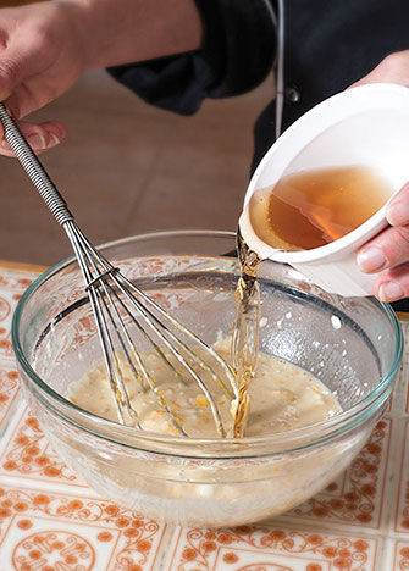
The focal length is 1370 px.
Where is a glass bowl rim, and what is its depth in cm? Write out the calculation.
Position in the image: (169, 438)
Edge pixels: (15, 343), (366, 409)
Size in the image = sqrt((366 - 15)^2 + (409 - 343)^2) = 357 px
Physical size ≈ 19.7 cm
Distance = focal length * physical size / size in the image = 1370 * 19.7 / 357 = 75.6 cm
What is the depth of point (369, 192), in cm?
80.7
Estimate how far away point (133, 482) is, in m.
0.765
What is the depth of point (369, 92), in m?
0.802
